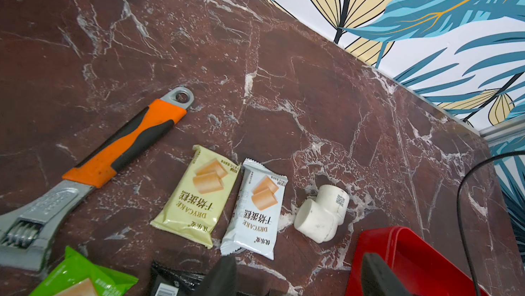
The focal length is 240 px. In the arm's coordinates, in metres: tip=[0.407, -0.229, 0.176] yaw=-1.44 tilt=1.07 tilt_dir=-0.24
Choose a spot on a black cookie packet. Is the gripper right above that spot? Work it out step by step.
Black cookie packet: at (172, 284)
Where the gripper would land: (201, 264)
Offset right in the picture ~ -0.023 m
Offset up in the picture ~ -0.013 m
Picture right, in the arm's axes = (cos(yaw), sin(yaw)) = (cos(-1.44), sin(-1.44)) = (0.130, -0.991)
Picture up, in the arm's axes = (-sin(yaw), cos(yaw)) = (0.991, 0.130)
Move = offset right * picture right + offset up * picture up = -0.023 * (0.130, -0.991) + (-0.013) * (0.991, 0.130) = (-0.016, 0.021) m
Goal = tip + move = (0.407, -0.229) + (-0.016, 0.021) = (0.391, -0.208) m
Length of the move = sqrt((-0.016)**2 + 0.021**2) = 0.026 m
Lined up (within 0.02 m)? 0.026 >= 0.02, so no
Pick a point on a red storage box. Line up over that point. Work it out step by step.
Red storage box: at (430, 276)
Where the gripper would land: (201, 264)
Offset right in the picture ~ 0.318 m
Offset up in the picture ~ -0.016 m
Picture right, in the arm's axes = (cos(yaw), sin(yaw)) = (cos(-1.44), sin(-1.44)) = (0.130, -0.991)
Picture up, in the arm's axes = (-sin(yaw), cos(yaw)) = (0.991, 0.130)
Move = offset right * picture right + offset up * picture up = 0.318 * (0.130, -0.991) + (-0.016) * (0.991, 0.130) = (0.025, -0.317) m
Goal = tip + move = (0.407, -0.229) + (0.025, -0.317) = (0.432, -0.546) m
Length of the move = sqrt(0.025**2 + (-0.317)**2) = 0.318 m
Lined up to begin with (within 0.02 m)? 0.318 >= 0.02, so no
